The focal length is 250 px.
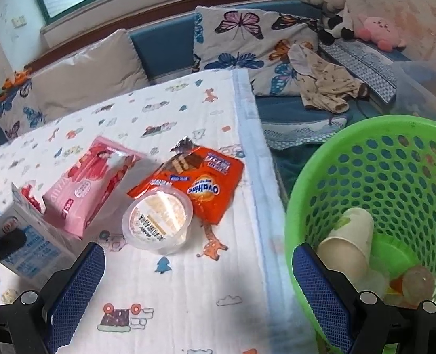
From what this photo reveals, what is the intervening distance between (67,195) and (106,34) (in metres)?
1.449

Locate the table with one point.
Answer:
[164,320]

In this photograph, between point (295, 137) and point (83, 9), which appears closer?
point (295, 137)

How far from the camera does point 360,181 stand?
295 millimetres

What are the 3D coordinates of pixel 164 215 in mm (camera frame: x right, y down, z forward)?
(-50, 37, 230)

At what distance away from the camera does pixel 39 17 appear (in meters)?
1.363

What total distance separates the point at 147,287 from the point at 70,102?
1.151m

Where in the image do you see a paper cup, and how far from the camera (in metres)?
[350, 240], 0.246 metres

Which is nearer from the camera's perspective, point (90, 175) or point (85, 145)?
point (90, 175)

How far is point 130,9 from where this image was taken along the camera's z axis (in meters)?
1.450

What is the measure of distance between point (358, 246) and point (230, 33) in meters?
1.028

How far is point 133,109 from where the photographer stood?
1.533ft

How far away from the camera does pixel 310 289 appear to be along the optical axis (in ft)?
0.307

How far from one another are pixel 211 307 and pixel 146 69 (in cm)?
120.2

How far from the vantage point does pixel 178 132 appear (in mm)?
369

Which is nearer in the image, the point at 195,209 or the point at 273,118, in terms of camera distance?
the point at 195,209

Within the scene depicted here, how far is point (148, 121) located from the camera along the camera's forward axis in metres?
0.415

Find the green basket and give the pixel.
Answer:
(399, 142)

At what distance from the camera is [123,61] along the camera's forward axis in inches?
40.25

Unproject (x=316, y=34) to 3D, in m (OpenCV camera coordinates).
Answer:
(0.483, -0.678, 0.981)
